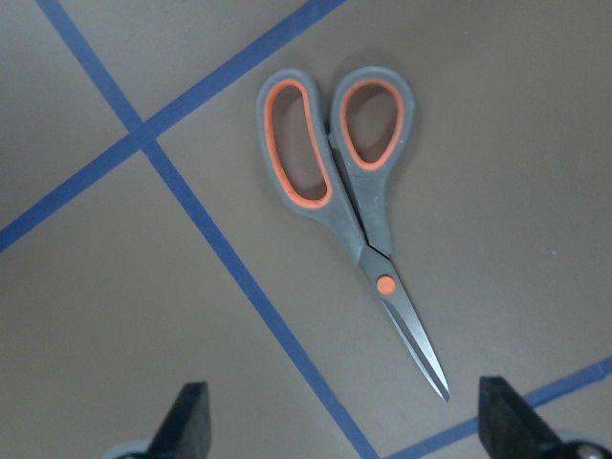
the handle at <332, 209> alignment move from the gripper axis (millimeters; use signs: + is right and up)	[0, 61]
